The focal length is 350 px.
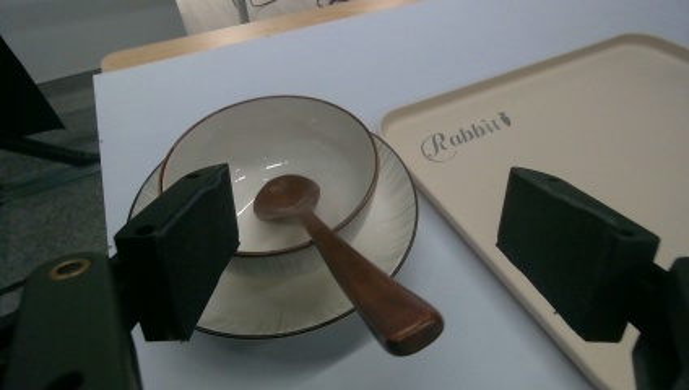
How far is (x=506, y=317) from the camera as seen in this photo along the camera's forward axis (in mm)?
208

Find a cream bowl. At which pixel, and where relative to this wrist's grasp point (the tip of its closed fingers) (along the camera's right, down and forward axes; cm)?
[277,160], offset (-5.5, -2.6, 12.5)

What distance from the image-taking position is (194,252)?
8.2 centimetres

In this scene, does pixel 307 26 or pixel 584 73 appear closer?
pixel 584 73

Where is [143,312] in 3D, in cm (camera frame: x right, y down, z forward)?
(-4.3, 2.5, 7.4)

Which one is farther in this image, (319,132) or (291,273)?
(319,132)

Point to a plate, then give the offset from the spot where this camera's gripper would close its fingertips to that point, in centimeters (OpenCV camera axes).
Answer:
(382, 236), offset (1.5, 2.5, 11.9)

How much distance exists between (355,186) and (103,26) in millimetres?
1757

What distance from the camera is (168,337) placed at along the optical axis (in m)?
0.08

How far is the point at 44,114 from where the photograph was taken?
1103 millimetres

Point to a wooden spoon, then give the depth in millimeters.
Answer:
(342, 260), 122 millimeters

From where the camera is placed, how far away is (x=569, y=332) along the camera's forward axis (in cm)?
19.6

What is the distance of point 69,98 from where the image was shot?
1508 millimetres

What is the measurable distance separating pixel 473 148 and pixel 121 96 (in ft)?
1.15

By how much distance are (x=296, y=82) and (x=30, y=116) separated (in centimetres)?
116.9

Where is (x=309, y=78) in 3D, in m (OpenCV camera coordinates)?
(-0.038, -0.125, 0.378)

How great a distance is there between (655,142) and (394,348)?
350 mm

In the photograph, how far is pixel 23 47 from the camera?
1380 millimetres

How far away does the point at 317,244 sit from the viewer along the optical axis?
0.464ft
